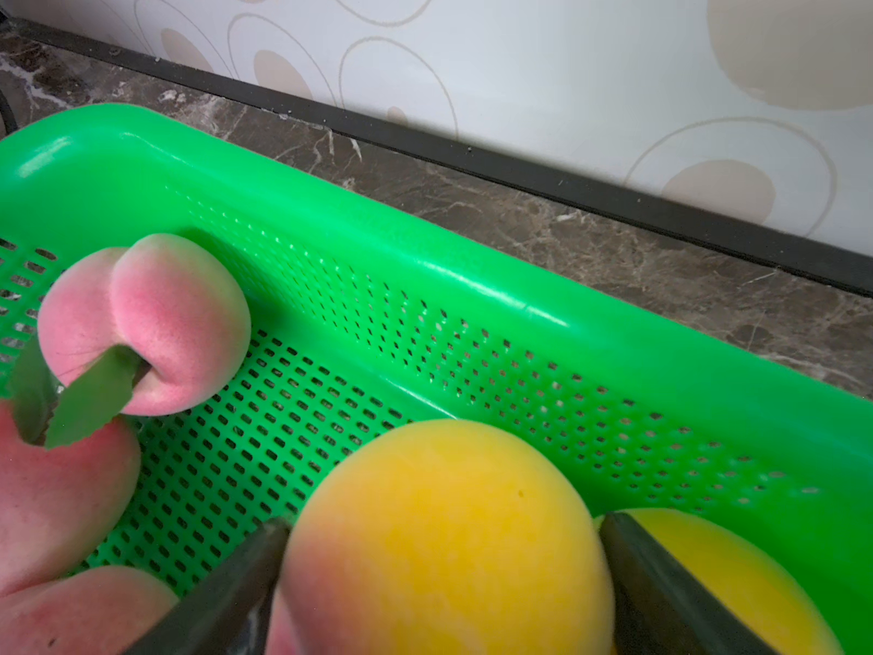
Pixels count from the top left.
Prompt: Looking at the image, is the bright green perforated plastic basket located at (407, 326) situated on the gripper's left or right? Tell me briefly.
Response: For the bright green perforated plastic basket, it's left.

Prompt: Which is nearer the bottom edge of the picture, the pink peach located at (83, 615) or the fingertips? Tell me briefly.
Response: The pink peach located at (83, 615) is nearer the bottom of the picture than the fingertips.

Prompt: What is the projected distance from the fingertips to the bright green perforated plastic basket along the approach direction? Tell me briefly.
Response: I'd say 0.061 meters.

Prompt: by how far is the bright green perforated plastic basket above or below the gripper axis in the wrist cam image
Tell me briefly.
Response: Looks like 0.025 meters up.

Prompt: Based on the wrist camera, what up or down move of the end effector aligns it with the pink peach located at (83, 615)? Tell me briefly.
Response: 0.048 meters down.

